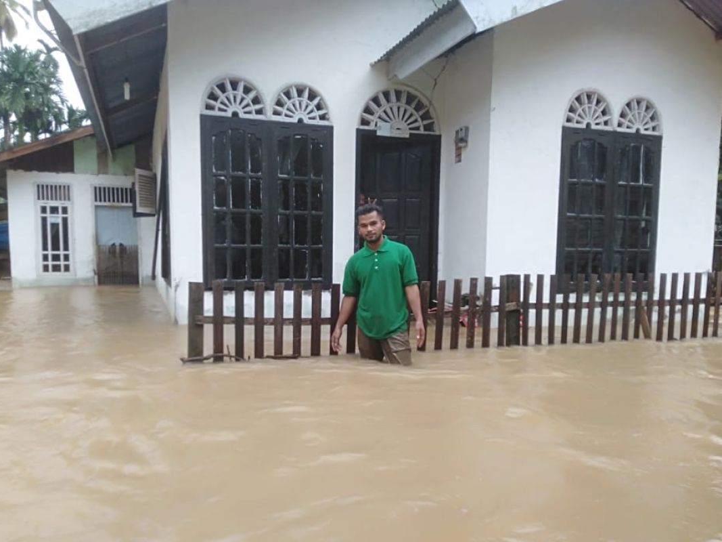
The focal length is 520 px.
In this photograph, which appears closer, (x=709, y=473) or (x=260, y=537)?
(x=260, y=537)

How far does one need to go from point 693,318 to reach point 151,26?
24.1 ft

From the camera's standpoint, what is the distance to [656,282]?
295 inches

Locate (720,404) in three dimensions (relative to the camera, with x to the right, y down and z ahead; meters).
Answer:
(2.60, 0.97, 3.80)

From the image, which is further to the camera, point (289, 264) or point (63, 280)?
point (63, 280)

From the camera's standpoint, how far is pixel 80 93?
7229 mm

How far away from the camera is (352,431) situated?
310 centimetres

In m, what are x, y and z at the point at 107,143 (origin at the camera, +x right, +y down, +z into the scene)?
(-5.68, -2.85, 11.43)

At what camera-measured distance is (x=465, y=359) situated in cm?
496

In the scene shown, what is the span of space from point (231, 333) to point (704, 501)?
5.22 m

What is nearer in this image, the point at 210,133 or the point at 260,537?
the point at 260,537

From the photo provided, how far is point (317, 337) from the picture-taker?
476 cm

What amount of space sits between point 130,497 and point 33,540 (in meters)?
0.41

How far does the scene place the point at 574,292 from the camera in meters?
7.22

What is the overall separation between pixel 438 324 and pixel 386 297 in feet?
3.07

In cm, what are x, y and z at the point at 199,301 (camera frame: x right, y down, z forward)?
(-138, 26, 435)

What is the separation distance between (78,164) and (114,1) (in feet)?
30.3

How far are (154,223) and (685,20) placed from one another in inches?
454

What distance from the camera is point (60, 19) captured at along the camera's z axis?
482 centimetres

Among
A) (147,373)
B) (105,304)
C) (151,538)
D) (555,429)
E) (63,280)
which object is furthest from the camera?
(63,280)

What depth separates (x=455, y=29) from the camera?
559 centimetres

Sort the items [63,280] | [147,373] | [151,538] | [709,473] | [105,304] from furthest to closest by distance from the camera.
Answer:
[63,280] → [105,304] → [147,373] → [709,473] → [151,538]

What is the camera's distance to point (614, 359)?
203 inches
